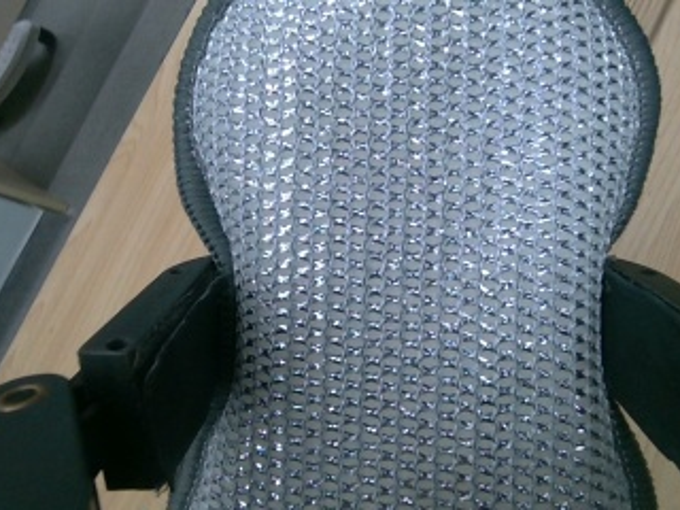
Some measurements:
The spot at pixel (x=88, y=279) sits 41.2 centimetres from the camera.
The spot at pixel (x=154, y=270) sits 38.0 centimetres from the camera.
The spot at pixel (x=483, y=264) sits 8.2 centimetres from the camera.
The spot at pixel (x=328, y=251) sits 8.3 centimetres from the camera.
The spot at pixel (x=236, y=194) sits 8.5 centimetres from the camera.
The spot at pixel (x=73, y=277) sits 42.1 centimetres from the camera.
